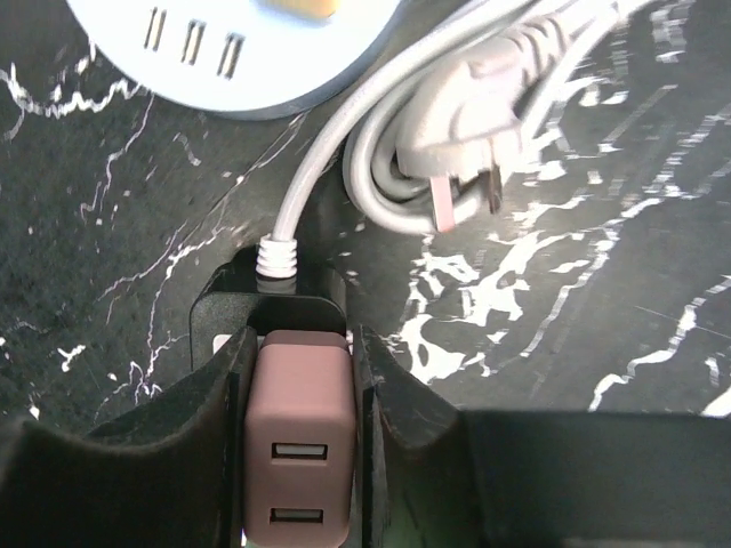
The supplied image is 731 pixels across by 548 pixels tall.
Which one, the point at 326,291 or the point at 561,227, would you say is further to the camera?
the point at 561,227

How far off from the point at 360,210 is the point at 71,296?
0.409ft

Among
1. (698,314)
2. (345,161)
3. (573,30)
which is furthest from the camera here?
(698,314)

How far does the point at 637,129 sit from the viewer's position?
0.175 meters

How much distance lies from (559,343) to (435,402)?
122mm

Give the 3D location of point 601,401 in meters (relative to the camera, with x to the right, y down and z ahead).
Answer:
(0.093, 0.050, 0.200)

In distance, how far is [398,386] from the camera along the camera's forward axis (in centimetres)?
9.7

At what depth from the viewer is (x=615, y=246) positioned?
185 mm

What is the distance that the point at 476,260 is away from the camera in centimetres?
18.7

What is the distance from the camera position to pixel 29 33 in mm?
170

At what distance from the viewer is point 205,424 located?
3.26 inches

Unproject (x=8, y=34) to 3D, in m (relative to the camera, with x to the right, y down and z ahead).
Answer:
(-0.129, -0.087, 0.170)

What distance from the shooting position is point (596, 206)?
0.182 meters

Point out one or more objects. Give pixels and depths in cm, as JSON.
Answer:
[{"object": "marbled table", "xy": [647, 285], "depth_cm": 18.9}, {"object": "black power strip", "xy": [267, 299], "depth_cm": 14.9}, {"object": "mauve plug", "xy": [298, 457], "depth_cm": 11.1}]

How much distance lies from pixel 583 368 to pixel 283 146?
0.142 meters

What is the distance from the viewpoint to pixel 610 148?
0.177m

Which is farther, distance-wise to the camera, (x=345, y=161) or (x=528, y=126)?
(x=345, y=161)

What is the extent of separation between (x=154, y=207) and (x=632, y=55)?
176 mm
